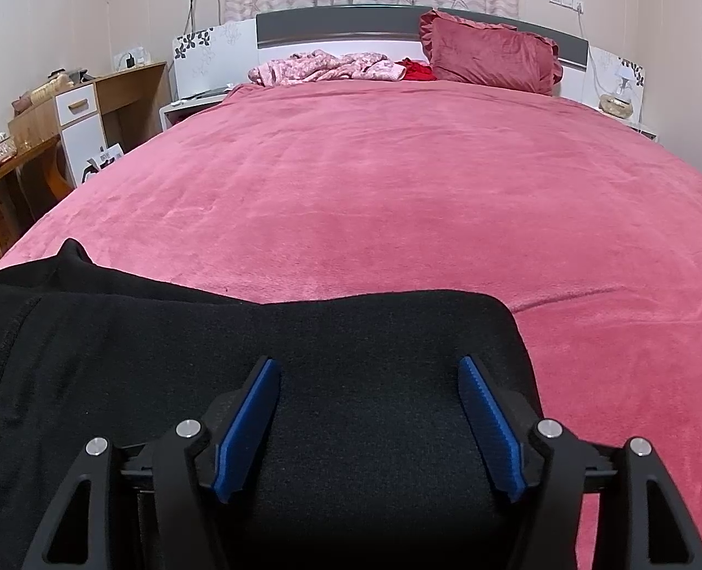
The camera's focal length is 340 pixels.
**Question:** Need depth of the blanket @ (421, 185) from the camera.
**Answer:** Around 302 millimetres.

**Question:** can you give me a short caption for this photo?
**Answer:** gripper over black fabric on a pink bed

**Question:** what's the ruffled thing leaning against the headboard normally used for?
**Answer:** it's for resting your head on when you lie down.

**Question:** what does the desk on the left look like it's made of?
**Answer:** wood or wood-look board

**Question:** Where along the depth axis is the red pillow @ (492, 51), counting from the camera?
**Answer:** Around 1241 millimetres.

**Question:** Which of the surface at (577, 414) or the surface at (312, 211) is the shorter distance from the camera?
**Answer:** The surface at (577, 414).

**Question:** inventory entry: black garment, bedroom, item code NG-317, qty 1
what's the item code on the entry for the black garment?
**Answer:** NG-317

